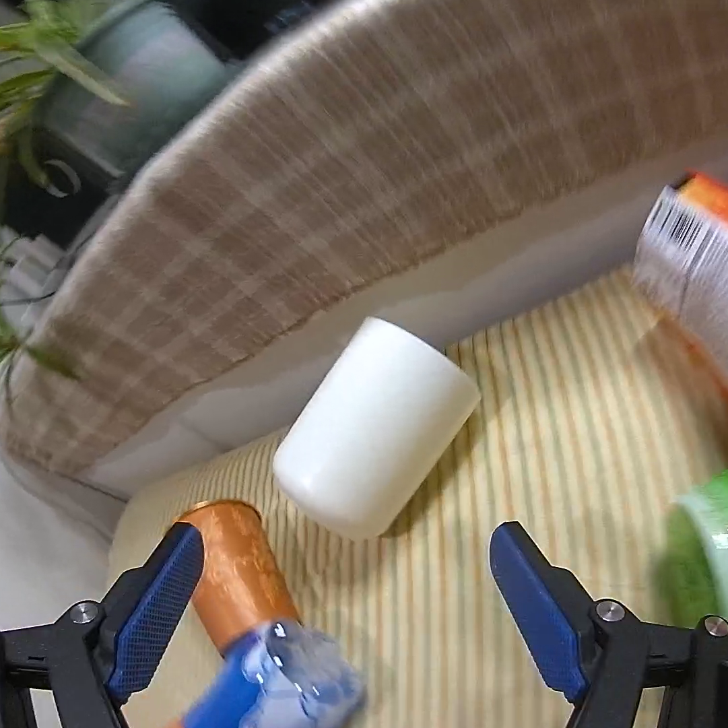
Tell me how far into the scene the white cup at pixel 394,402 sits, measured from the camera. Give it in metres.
around 0.183 metres
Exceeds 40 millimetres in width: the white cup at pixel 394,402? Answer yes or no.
yes
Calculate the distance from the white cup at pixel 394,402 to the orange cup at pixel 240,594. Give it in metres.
around 0.128 metres
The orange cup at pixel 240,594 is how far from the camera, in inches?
around 7.9 inches
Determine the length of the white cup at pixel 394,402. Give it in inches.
around 3.8 inches
